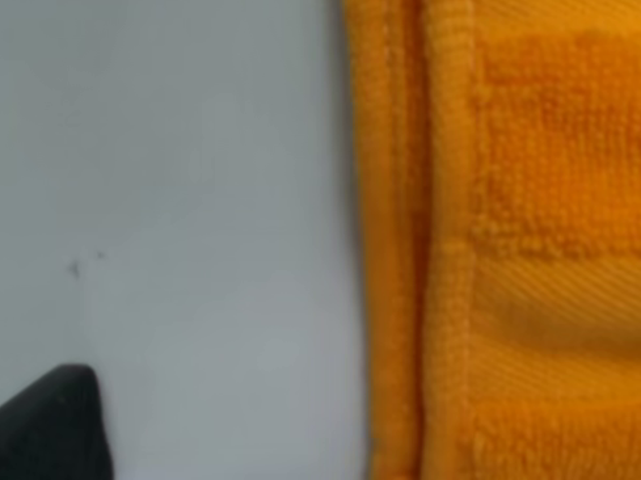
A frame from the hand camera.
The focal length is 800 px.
Prompt: Is the towel near 580,24 less than 3.5 cm away from the gripper tips or not? (Y/N)
Response: N

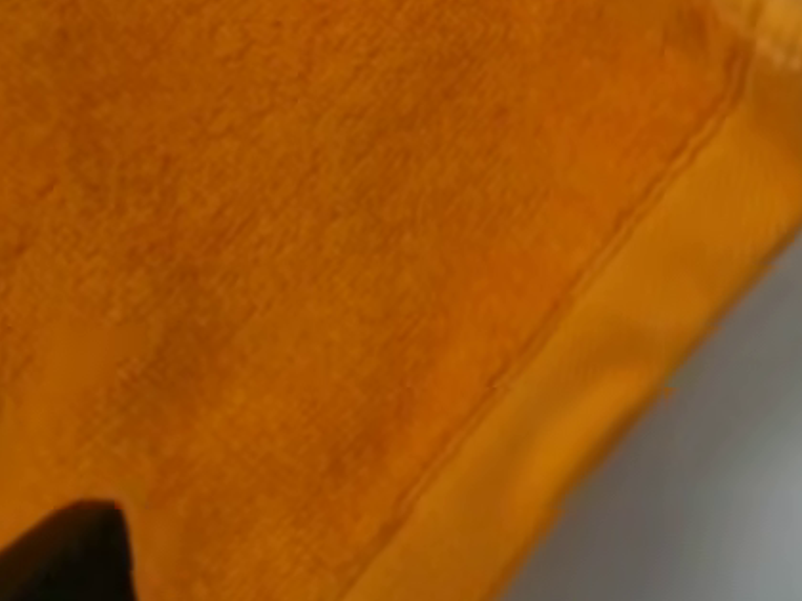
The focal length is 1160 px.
Prompt: Is the towel near 382,111 less than 11 cm away from the gripper tips or not? (Y/N)
Response: Y

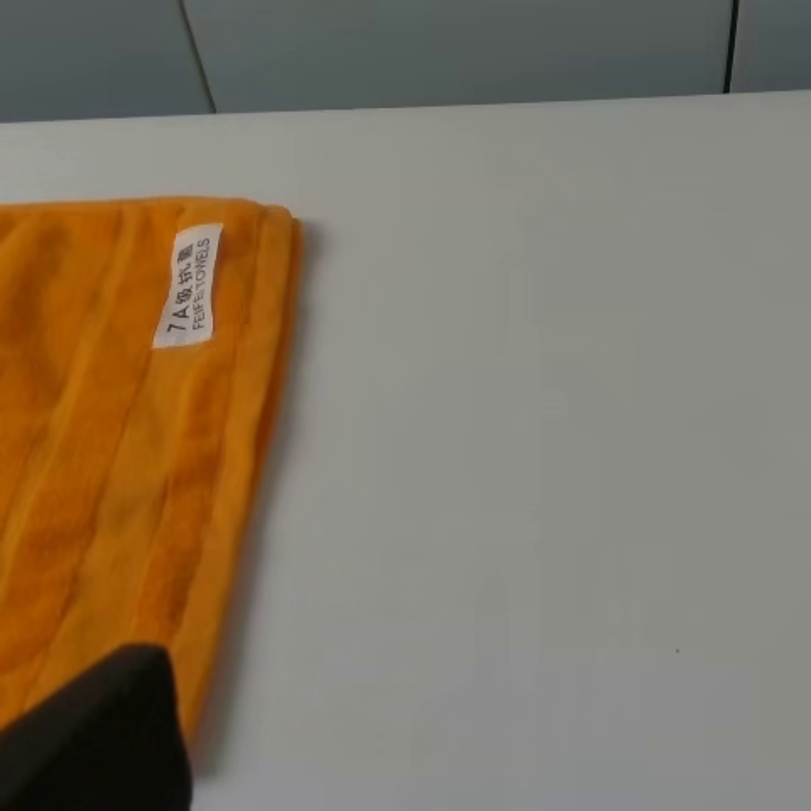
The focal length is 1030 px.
Prompt: Is the towel near 132,443 less than 70 cm away from the gripper tips or not? (Y/N)
Response: Y

